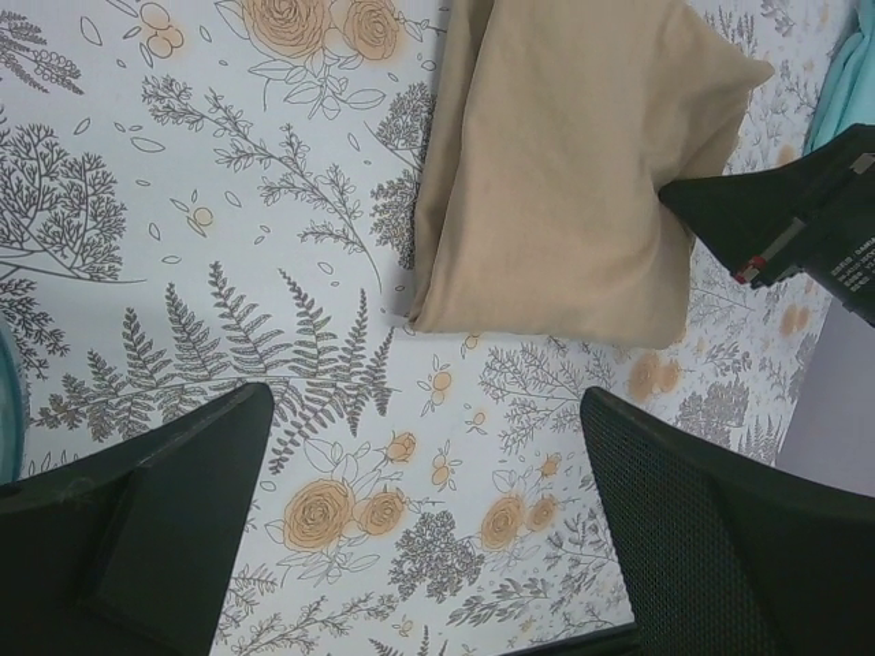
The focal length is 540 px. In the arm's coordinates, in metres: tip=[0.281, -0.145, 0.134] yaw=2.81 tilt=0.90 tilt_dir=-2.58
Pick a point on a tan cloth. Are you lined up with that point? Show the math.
Tan cloth: pixel (579, 103)
Where the gripper would land if lowered straight down: (262, 327)
Gap right in the picture ≈ 0.159 m
Gap up in the picture ≈ 0.106 m
Picture right, in the arm's axes = (cos(yaw), sin(yaw)) = (cos(2.81), sin(2.81)) = (-0.946, 0.326)
Picture up, in the arm's axes = (-sin(yaw), cos(yaw)) = (-0.326, -0.946)
Move = gap right · picture right + gap up · picture up = 0.159 · (-0.946, 0.326) + 0.106 · (-0.326, -0.946) = (-0.185, -0.048) m
Goal = tip + move = (0.281, -0.145) + (-0.185, -0.048) = (0.096, -0.193) m
Distance to move = √((-0.185)² + (-0.048)²) = 0.191 m
Lined up (within 0.02 m)? 0.191 ≥ 0.02, so no
